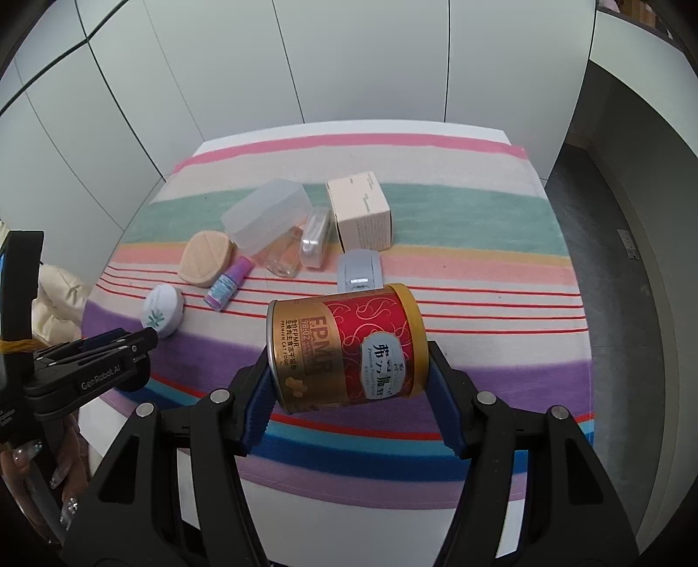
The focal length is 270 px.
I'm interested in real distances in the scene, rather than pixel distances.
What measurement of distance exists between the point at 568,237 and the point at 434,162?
80.0cm

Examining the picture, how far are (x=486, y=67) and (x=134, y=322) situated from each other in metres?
0.934

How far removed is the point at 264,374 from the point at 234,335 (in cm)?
14.1

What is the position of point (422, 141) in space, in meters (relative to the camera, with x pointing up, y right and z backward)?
(0.182, 0.099, -0.323)

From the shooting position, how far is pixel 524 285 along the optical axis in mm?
204

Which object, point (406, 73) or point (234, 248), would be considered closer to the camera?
point (234, 248)

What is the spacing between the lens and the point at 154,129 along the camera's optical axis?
0.844m

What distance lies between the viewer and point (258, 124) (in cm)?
82.8

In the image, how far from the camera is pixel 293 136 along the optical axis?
36.7 centimetres

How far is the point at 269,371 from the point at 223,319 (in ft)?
0.505

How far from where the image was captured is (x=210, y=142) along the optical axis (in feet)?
1.358

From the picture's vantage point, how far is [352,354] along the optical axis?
10.0cm

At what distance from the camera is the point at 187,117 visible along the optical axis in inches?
31.36

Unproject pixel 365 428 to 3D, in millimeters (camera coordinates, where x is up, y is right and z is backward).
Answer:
(-107, 11, -167)

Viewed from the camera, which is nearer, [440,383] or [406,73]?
[440,383]

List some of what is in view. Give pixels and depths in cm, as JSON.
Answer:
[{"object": "cardboard carton", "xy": [361, 214], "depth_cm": 19.8}, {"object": "cat food can", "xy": [344, 353], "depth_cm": 9.9}, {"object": "translucent lidded box", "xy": [266, 214], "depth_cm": 23.0}, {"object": "striped cloth", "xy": [480, 217], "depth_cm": 24.7}]

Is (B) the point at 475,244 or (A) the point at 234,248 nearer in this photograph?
(B) the point at 475,244

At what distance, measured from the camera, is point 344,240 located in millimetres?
219
